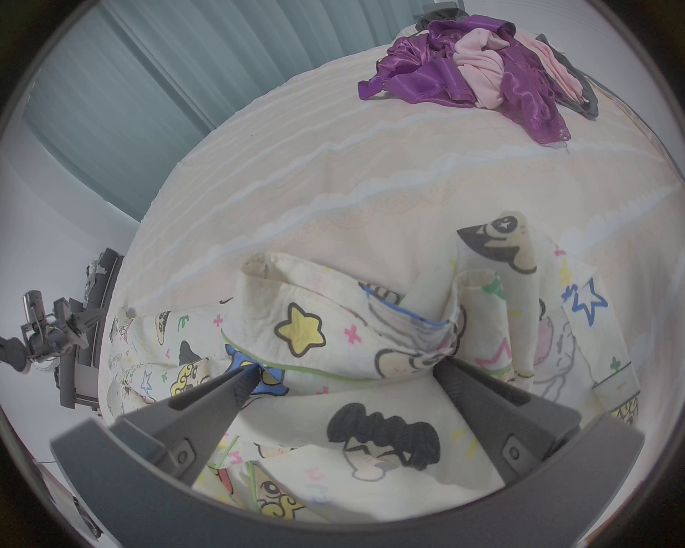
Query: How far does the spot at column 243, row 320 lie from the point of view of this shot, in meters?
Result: about 0.076 m
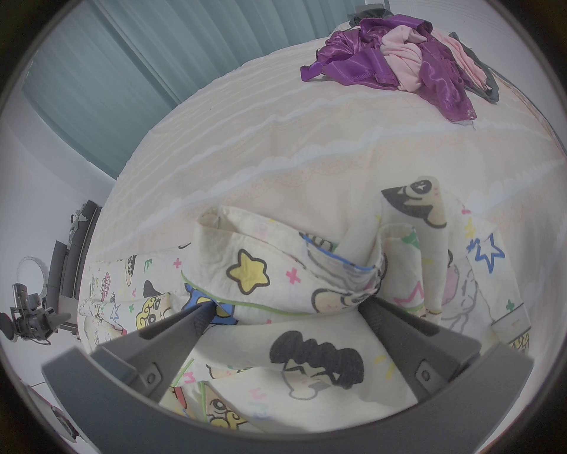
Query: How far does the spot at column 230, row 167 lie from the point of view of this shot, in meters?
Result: about 0.141 m
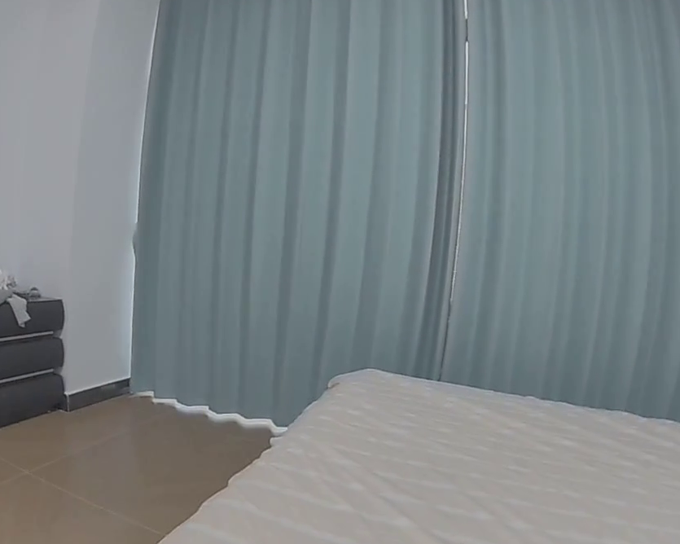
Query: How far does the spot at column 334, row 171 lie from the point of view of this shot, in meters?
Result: about 1.902 m
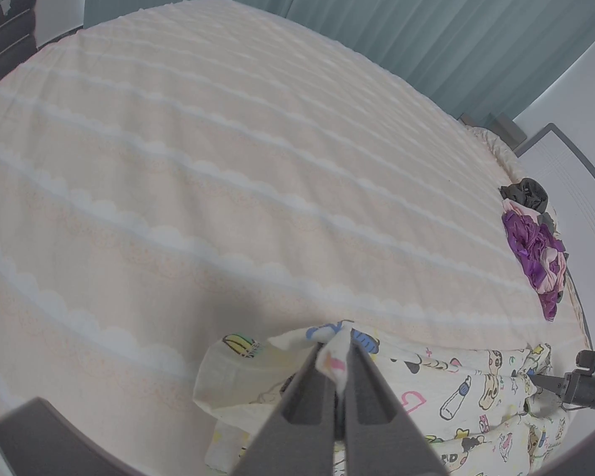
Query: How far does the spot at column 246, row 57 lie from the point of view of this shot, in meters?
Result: about 0.342 m
